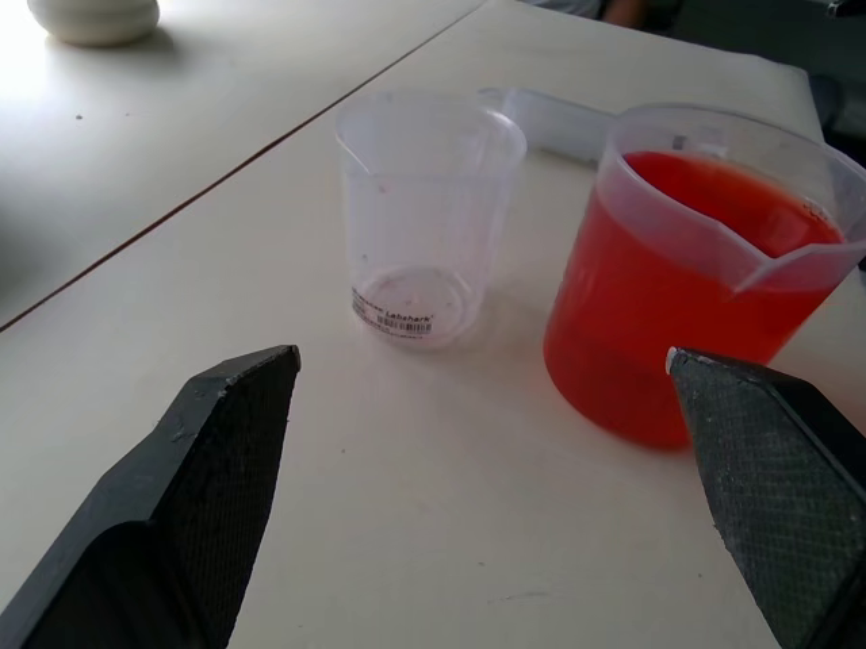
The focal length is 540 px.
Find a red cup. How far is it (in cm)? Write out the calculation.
Position in the image: (690, 277)
Opposite edges: (575, 242), (810, 315)
Apparent span = √((810 - 575)² + (315 - 242)²) = 246 px
Real span ≈ 7.6 cm
Depth = focal length × real span / apparent span = 540 × 7.6 / 246 = 16.7 cm
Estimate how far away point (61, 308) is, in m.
0.22
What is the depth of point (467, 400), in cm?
21.6
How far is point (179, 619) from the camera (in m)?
0.06
